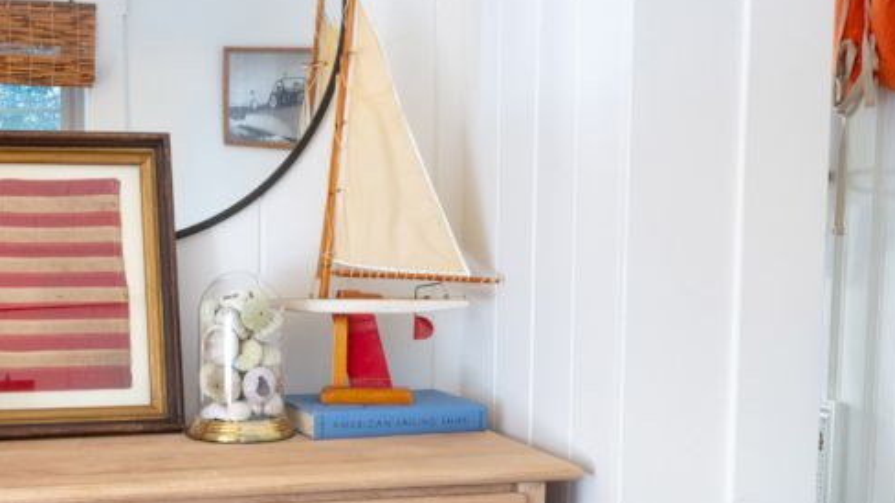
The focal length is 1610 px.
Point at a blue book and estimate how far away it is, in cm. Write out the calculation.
Location: (386, 417)
Edges: (290, 417), (488, 415)
Size in pixels = √((488 − 290)² + (417 − 415)²) = 198 px
Physical size ≈ 25.2 cm
Depth = focal length × physical size / size in pixels = 1610 × 25.2 / 198 = 204.9 cm
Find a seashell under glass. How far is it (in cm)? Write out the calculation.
Location: (241, 364)
Edges: (239, 274), (241, 443)
Size in pixels = √((241 − 239)² + (443 − 274)²) = 169 px
Physical size ≈ 21.2 cm
Depth = focal length × physical size / size in pixels = 1610 × 21.2 / 169 = 202.0 cm
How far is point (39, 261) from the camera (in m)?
2.06
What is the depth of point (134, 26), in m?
2.14
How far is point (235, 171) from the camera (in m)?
2.20
